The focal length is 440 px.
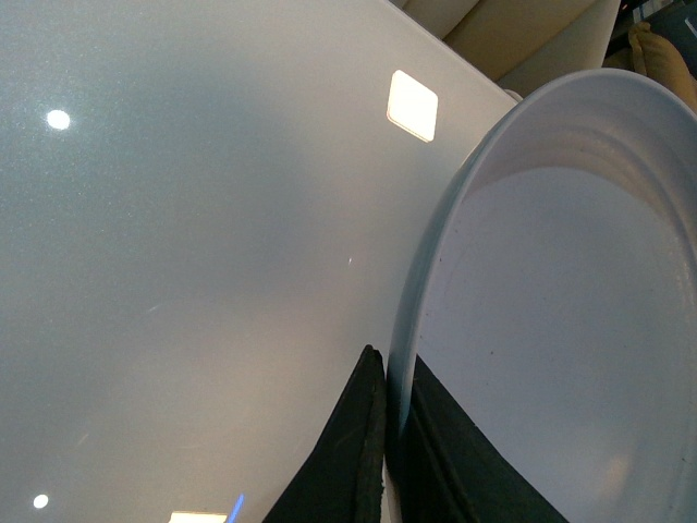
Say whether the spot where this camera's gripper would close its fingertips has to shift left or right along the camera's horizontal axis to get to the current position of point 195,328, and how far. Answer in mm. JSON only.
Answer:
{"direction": "left", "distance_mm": 129}

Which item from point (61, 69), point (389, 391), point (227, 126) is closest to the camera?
point (389, 391)

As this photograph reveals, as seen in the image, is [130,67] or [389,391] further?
[130,67]

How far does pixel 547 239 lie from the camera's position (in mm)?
143

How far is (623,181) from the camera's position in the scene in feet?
0.524

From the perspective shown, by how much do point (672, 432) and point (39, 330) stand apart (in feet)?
1.162

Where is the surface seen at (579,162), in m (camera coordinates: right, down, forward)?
(0.080, -0.036, 0.148)

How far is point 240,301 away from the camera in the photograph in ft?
1.203

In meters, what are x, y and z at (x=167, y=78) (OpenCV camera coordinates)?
(-0.157, -0.163, 0.375)

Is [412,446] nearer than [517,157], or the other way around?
[412,446]

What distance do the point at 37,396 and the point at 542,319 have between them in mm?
306

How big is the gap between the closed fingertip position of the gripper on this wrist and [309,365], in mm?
299

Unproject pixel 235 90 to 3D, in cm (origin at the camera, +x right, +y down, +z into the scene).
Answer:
(-10.6, -16.6, 40.9)

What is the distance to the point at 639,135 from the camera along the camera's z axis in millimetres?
150

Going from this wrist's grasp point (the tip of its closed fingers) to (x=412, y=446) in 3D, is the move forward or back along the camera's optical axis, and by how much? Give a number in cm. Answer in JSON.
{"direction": "back", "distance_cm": 2.6}

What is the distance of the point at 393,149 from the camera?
504 mm

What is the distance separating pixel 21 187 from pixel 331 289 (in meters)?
0.254

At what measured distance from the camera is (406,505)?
3.15 inches

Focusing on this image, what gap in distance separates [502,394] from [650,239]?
0.313ft

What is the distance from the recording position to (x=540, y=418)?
0.460 ft

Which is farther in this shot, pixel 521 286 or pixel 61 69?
pixel 61 69

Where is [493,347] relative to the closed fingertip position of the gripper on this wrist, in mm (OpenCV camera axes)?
(35, 3, 28)

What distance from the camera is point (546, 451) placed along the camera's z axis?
142mm

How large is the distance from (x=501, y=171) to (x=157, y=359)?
286 mm

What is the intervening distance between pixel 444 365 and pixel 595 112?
93mm

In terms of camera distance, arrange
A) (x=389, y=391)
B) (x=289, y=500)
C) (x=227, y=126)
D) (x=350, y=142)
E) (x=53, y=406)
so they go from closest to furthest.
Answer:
(x=289, y=500) → (x=389, y=391) → (x=53, y=406) → (x=227, y=126) → (x=350, y=142)

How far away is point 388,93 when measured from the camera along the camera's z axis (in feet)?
1.710
